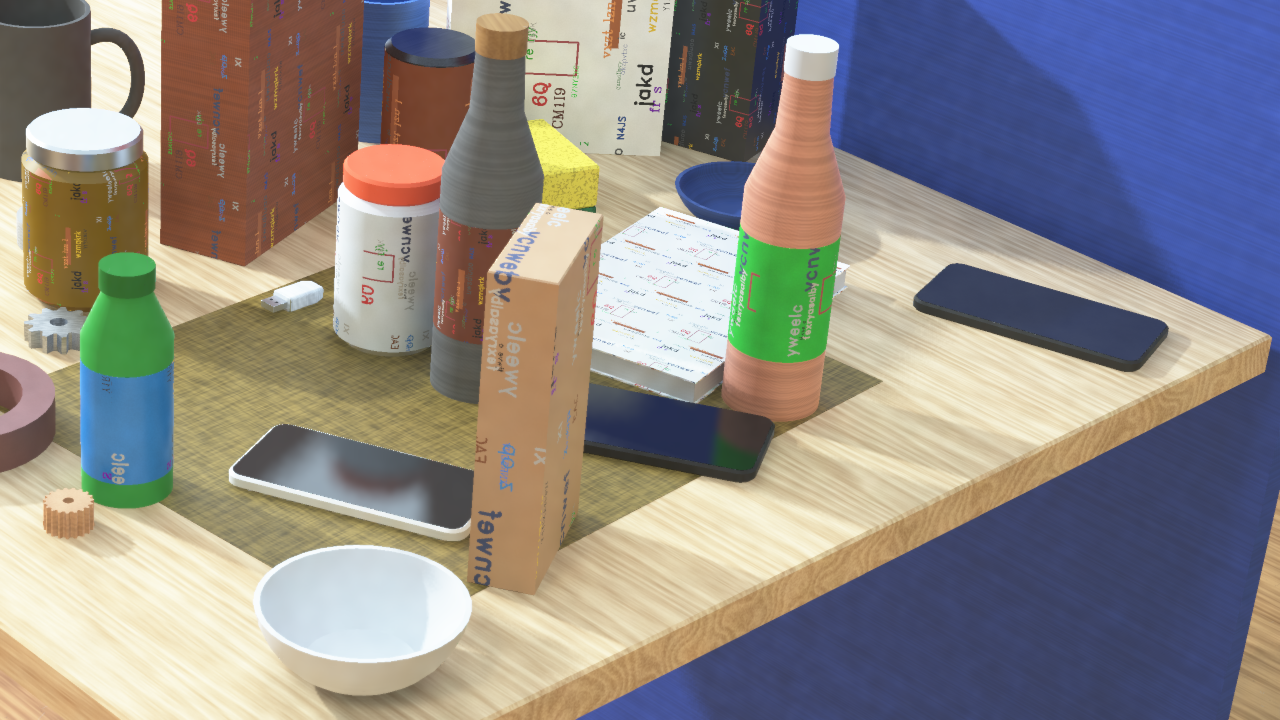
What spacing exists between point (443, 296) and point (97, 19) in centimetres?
66.2

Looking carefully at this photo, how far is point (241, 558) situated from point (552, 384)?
0.202 meters

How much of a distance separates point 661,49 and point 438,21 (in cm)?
31.4

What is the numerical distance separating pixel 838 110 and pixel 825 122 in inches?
19.08

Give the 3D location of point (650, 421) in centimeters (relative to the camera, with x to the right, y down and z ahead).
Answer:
(0.6, 3.6, 159.7)

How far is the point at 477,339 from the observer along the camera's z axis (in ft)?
5.235

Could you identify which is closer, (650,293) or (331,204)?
(650,293)

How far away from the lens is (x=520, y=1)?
75.33 inches

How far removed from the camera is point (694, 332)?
1689 mm

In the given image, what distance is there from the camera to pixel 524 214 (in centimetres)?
156.8

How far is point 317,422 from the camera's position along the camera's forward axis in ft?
5.178

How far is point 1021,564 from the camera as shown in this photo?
80.18 inches

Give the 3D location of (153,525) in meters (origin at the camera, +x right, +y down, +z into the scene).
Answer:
(-0.263, 0.090, 1.461)

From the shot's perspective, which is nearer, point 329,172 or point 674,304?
point 674,304

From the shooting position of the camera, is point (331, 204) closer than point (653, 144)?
Yes

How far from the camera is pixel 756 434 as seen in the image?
159.4 centimetres

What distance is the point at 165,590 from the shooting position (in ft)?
4.610

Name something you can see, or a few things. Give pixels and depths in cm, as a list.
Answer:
- jar (81,201): 163.9 cm
- phone (675,434): 158.5 cm
